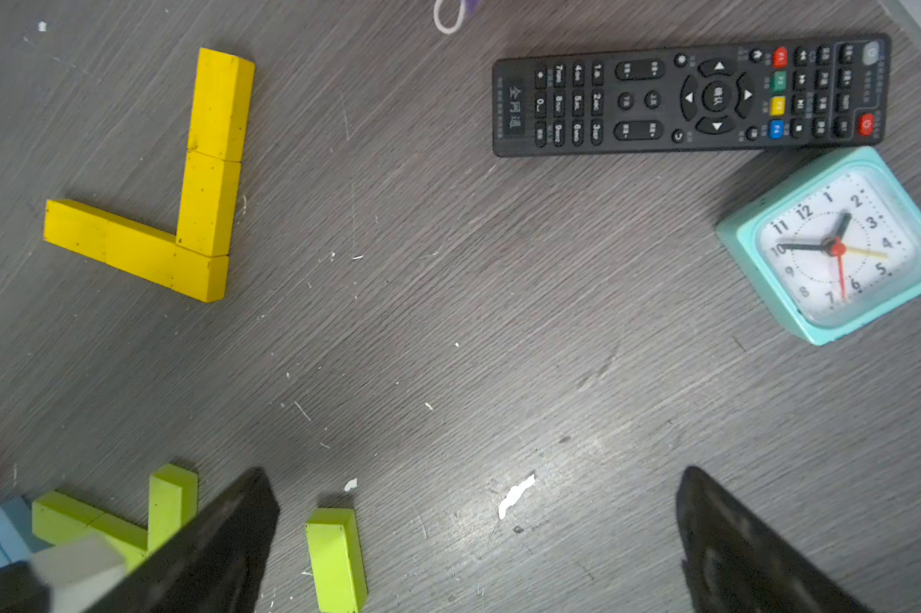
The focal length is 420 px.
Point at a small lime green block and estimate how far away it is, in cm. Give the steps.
Position in the image: (335, 546)
Endpoints: (312, 566), (362, 558)
Apparent span = sqrt((362 - 312)**2 + (566 - 558)**2) = 51 px
Real span ~ 3.5 cm
Distance from the camera = focal length * real span / apparent span = 420 * 3.5 / 51 = 28.8 cm
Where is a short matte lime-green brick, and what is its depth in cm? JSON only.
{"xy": [61, 518], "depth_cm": 34.8}
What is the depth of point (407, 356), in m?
0.27
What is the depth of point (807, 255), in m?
0.18
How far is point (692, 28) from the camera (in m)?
0.21
